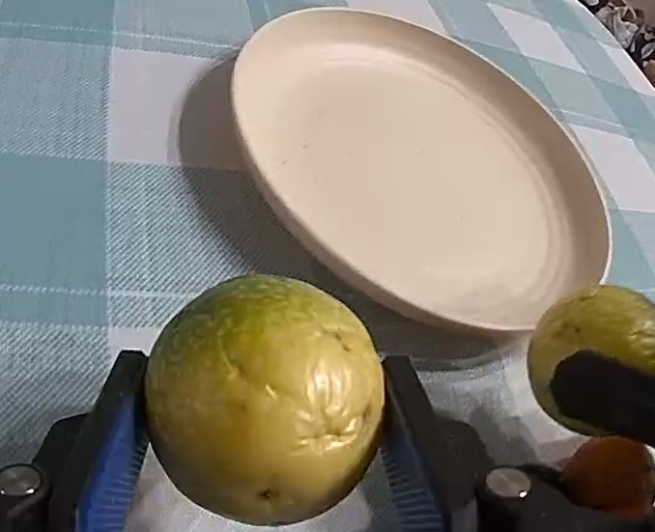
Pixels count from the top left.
the depth at the yellow-green round fruit seen at (x=266, y=396)? In centimetres, please. 9.7 centimeters.
How far does the bare cream plate seen at (x=425, y=169) lie from the point of view of this shot? In centimetres, please. 31.6 centimeters.
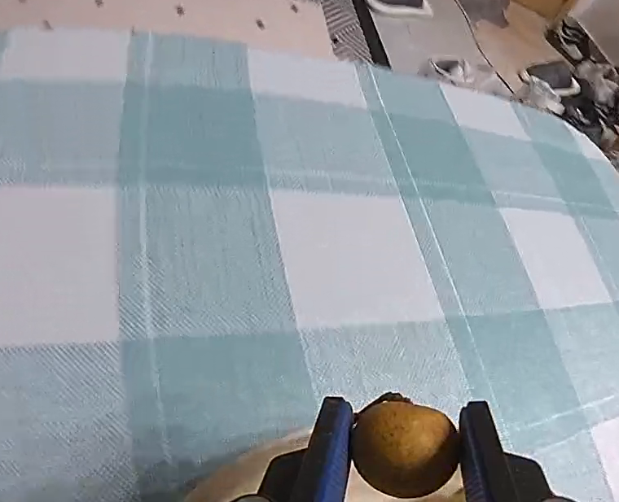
the depth at the brown kiwi seen at (x=405, y=454)? In centimetres, please. 11.0 centimeters.
How far does point (x=261, y=180) lie from the point of view of this shot? In centimetres, please. 27.4 centimeters.
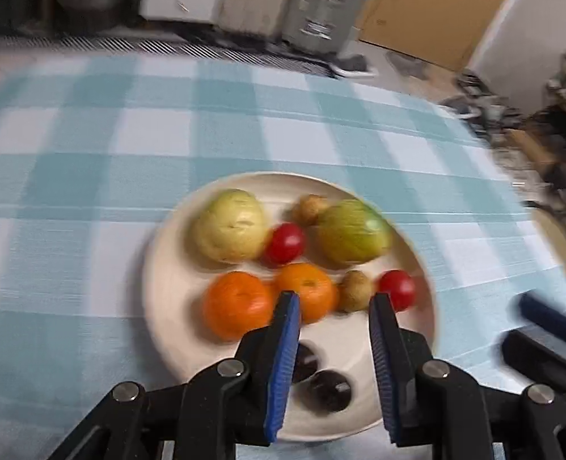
the depth at the small brown fruit seen at (x=310, y=208)? In centimetres, please. 29.2 centimeters.
How far does the teal-and-white checked cloth seen at (x=62, y=174) lie from the point of view of this shot? In centimetres, please. 28.2 centimeters.
